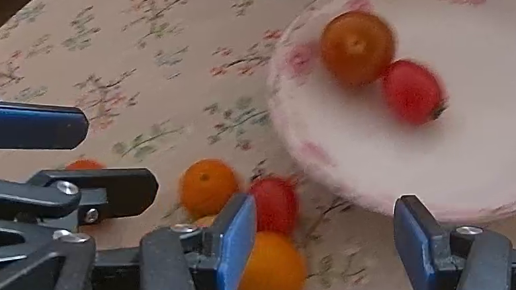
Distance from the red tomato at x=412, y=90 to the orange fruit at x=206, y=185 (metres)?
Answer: A string stretched from the orange fruit at x=206, y=185 to the red tomato at x=412, y=90 would measure 0.110 metres.
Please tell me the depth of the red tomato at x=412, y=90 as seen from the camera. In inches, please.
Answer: From the lens, the red tomato at x=412, y=90 is about 9.5 inches away.
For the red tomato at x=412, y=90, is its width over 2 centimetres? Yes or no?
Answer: Yes
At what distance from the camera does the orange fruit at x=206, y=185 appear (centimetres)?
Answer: Measured from the camera, the orange fruit at x=206, y=185 is 22.6 centimetres away.
